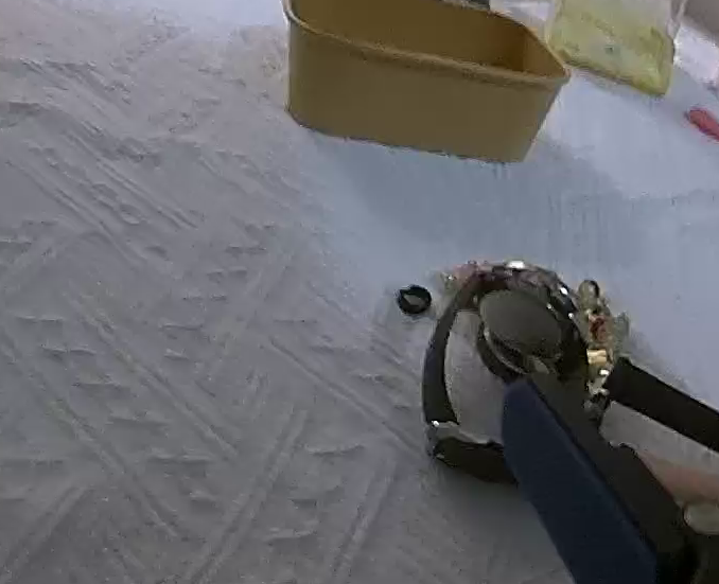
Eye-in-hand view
Operator: dist the spot at x=484, y=461 to the spot at x=244, y=359 (inches)?
Robot: 3.4 inches
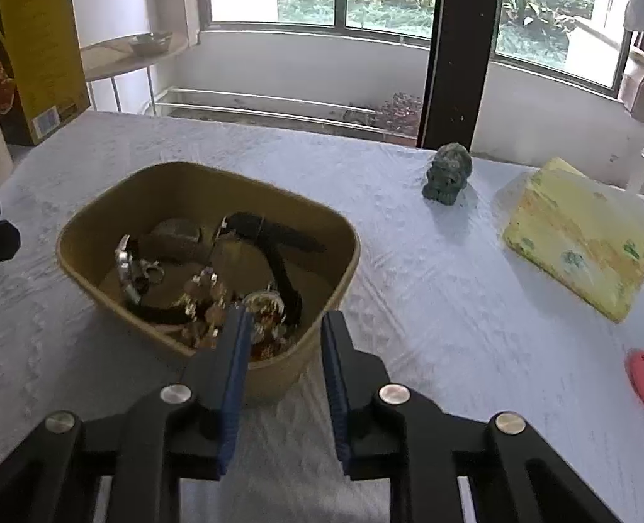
Operator: dist the spot at x=131, y=194 to the spot at x=245, y=203 (inches)?
Robot: 3.2 inches
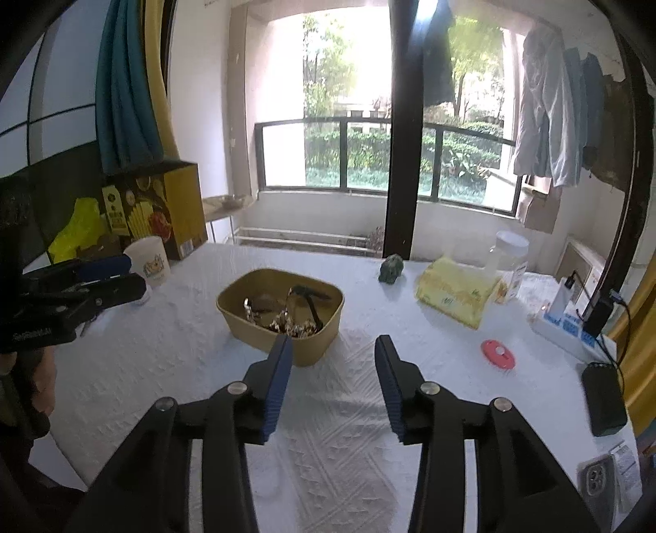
Operator: dist the spot at x=390, y=184 to the spot at x=199, y=468 (inches)?
Robot: 24.8 inches
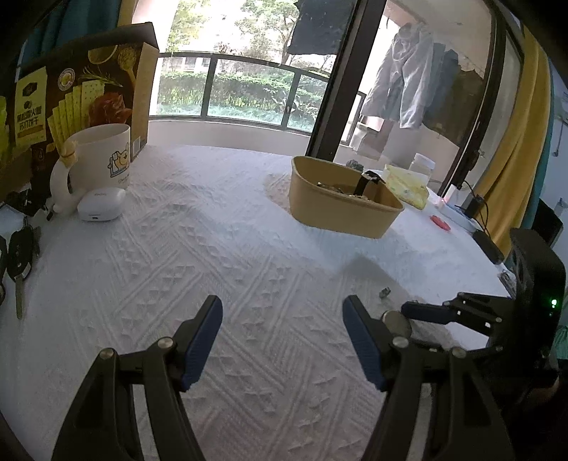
Operator: dist the spot at x=266, y=116 to the spot at x=431, y=257 (inches)?
Robot: 76.6 inches
